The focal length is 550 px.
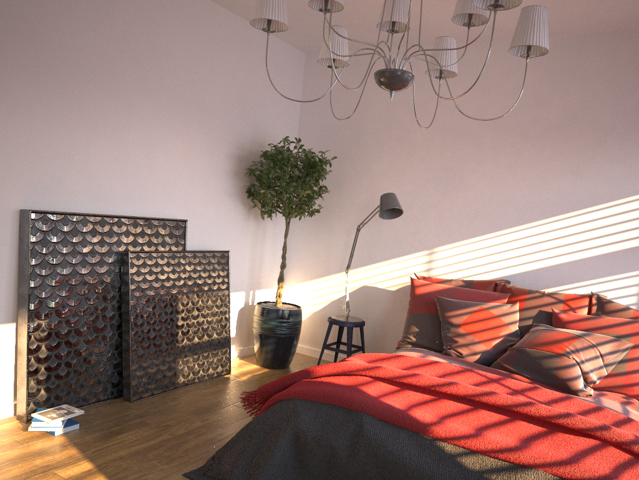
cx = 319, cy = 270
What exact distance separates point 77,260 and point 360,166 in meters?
2.66

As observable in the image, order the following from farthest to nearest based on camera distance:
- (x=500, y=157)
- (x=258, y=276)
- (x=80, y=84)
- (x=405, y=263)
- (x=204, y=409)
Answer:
(x=258, y=276), (x=405, y=263), (x=500, y=157), (x=204, y=409), (x=80, y=84)

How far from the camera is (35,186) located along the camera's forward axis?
3.25 m

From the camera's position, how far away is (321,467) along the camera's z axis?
263 cm

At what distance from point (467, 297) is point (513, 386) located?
1.33 metres

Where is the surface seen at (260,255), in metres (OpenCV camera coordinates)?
(-0.55, -0.14, 5.20)

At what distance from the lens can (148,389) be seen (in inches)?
152

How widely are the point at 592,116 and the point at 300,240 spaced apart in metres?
2.73

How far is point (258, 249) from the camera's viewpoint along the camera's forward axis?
16.9 feet

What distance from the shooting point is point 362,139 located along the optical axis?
507 cm

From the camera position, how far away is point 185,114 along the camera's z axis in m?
4.15

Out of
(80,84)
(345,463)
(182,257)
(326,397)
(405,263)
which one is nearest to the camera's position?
(345,463)

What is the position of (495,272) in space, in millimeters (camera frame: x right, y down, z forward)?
(1433, 19, 4492)

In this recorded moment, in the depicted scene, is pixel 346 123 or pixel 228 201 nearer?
pixel 228 201

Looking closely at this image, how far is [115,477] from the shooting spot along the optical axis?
2.72 metres

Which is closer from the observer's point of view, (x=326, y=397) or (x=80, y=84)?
(x=326, y=397)

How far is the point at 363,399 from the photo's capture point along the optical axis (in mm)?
2684

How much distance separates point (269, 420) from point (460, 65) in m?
3.35

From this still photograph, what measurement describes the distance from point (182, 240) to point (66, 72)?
1386 millimetres

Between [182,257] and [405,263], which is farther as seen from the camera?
[405,263]

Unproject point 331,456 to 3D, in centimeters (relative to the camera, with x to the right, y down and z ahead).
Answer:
(6, 87, 259)

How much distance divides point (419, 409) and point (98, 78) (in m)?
2.79

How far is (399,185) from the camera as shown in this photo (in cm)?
490
